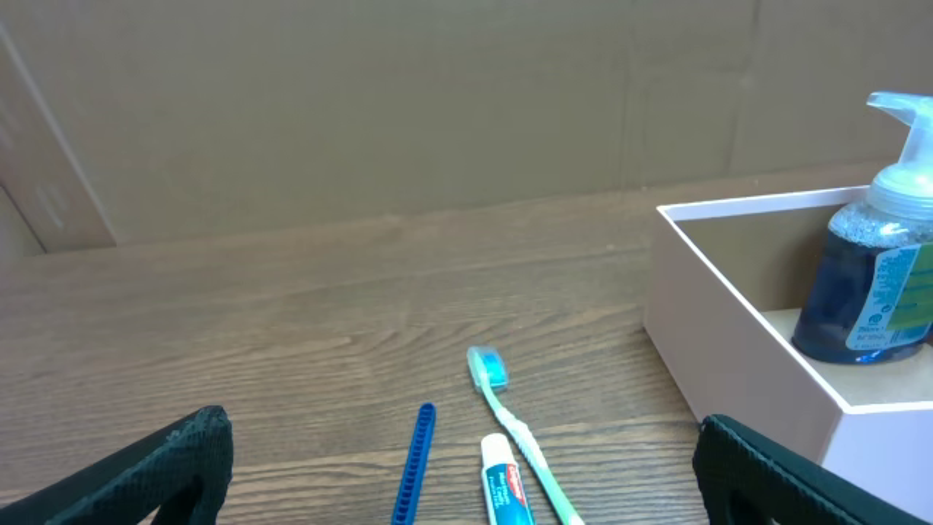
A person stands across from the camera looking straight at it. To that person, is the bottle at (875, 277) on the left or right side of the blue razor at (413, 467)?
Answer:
left
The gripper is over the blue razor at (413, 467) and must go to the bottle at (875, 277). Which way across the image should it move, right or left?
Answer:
right
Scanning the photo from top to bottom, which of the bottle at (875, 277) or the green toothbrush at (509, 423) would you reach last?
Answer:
the green toothbrush
